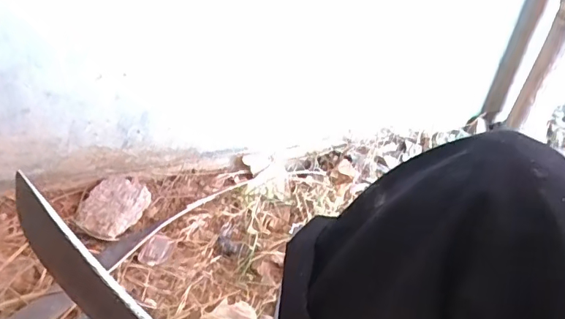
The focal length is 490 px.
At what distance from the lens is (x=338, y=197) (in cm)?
85.8

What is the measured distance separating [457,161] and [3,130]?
664 mm

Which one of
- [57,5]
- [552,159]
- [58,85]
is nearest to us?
[552,159]

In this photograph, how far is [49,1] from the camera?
62.4 centimetres

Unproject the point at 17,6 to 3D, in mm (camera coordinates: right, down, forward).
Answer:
(-331, -191, 617)

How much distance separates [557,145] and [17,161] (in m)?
1.036

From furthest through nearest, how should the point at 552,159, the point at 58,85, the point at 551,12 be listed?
the point at 551,12 > the point at 58,85 > the point at 552,159

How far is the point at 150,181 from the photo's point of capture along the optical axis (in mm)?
861

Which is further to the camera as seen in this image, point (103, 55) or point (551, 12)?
point (551, 12)

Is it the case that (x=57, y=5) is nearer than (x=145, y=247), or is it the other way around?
(x=57, y=5)

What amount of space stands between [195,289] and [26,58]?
1.309 ft

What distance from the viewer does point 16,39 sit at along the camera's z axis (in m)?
0.644

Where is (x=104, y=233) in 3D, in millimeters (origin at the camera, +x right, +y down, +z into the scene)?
(-273, 113, 758)

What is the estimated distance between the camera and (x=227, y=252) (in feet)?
2.520

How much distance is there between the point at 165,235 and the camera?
0.787 metres

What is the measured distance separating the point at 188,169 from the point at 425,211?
1.971 feet

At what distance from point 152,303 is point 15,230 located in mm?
261

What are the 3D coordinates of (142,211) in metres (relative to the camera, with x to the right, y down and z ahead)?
(-0.224, 0.084, 0.786)

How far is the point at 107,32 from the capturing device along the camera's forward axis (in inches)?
26.04

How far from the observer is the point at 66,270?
0.963 feet

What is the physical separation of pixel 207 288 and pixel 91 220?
21.0cm

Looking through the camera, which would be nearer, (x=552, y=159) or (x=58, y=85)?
(x=552, y=159)

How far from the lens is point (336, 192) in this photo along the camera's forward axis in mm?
870
